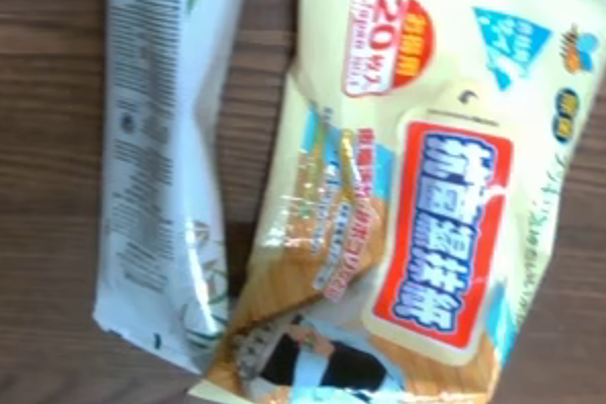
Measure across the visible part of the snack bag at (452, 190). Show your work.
Physical span ≈ 11.4 cm
Edge pixels: (276, 148), (555, 215)
Apparent span = sqrt((555 - 276)^2 + (215 - 148)^2) = 287 px
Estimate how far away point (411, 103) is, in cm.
25.0
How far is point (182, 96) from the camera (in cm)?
22.4
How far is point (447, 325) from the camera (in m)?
0.267
